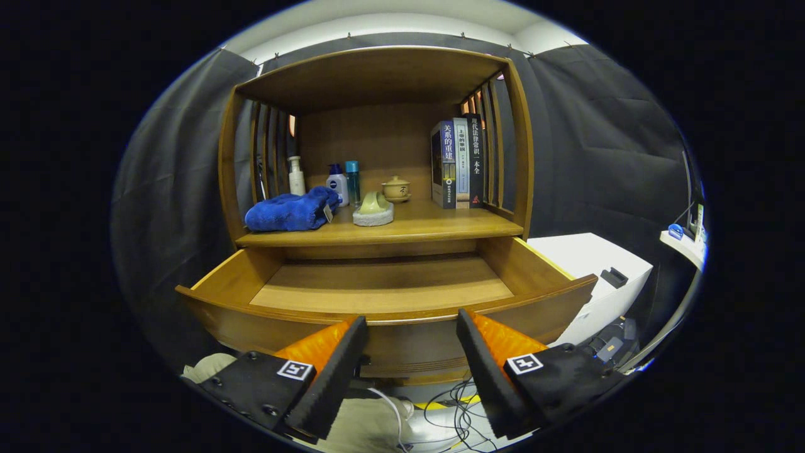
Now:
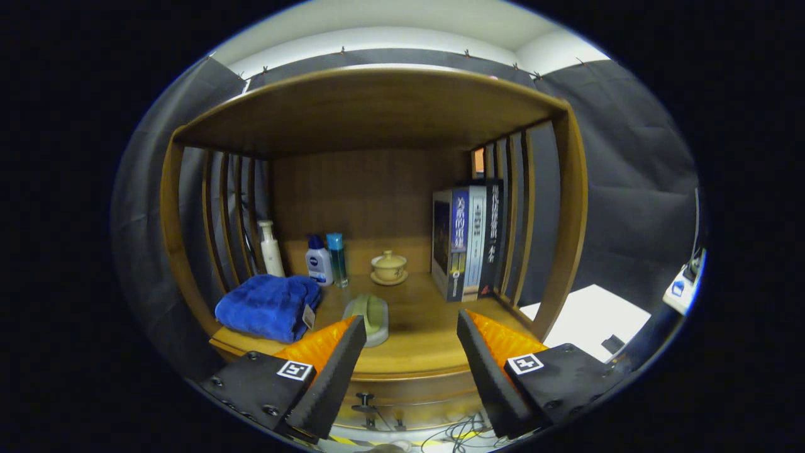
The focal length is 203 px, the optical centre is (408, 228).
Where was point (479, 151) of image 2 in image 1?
[465, 103]
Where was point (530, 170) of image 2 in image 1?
[495, 105]
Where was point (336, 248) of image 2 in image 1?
[352, 171]
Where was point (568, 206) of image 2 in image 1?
[516, 117]
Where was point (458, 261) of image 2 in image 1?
[449, 170]
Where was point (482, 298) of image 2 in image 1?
[474, 208]
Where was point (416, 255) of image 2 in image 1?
[419, 182]
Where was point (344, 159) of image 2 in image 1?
[360, 111]
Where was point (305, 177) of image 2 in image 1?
[328, 126]
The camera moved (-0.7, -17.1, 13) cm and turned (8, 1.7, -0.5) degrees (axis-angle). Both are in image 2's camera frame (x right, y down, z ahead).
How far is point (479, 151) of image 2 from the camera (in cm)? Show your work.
In image 1: (465, 103)
Lens distortion: too large to triangulate
Depth ≈ 48.0 cm
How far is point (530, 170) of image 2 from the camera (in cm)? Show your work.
In image 1: (495, 105)
Lens distortion: too large to triangulate
Depth ≈ 28.7 cm
